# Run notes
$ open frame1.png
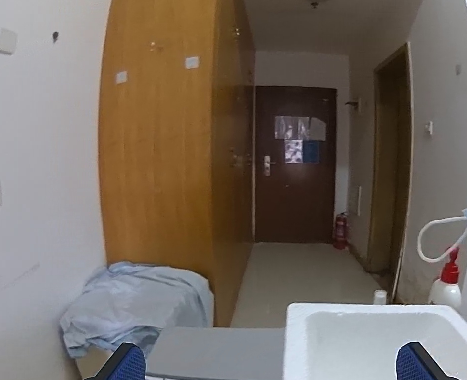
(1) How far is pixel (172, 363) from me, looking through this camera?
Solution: 0.4 m, roughly.
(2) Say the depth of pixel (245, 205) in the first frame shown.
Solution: 2.9 m.
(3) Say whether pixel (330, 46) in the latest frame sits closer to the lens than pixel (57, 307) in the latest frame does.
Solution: No
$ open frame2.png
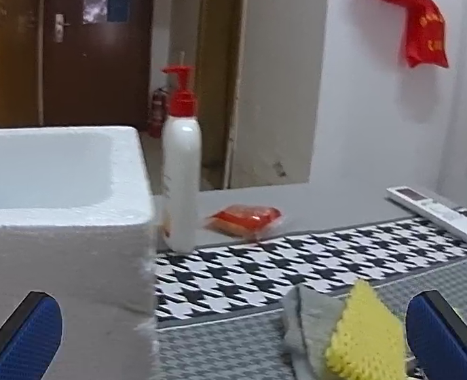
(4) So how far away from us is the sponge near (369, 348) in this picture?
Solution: 0.3 m from the camera.
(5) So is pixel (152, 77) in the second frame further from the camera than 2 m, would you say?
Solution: Yes
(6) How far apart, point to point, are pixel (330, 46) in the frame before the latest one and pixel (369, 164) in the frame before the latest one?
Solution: Close to 1.7 m.
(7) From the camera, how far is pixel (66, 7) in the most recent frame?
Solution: 3.3 m, roughly.
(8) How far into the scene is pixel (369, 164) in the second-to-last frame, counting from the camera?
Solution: Its depth is about 2.8 m.
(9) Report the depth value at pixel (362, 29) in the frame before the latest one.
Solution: Maybe 2.7 m.
